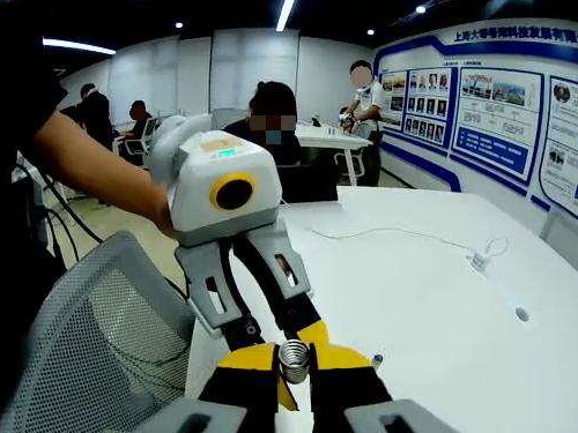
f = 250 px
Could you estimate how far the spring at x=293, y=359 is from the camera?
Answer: Maybe 108 millimetres.
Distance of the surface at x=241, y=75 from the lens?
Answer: About 3968 millimetres from the camera.
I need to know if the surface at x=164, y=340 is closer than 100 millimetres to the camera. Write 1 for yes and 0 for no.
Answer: 0
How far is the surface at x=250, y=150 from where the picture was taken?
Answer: 137 millimetres or so.
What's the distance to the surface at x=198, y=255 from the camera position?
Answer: About 156 millimetres from the camera.
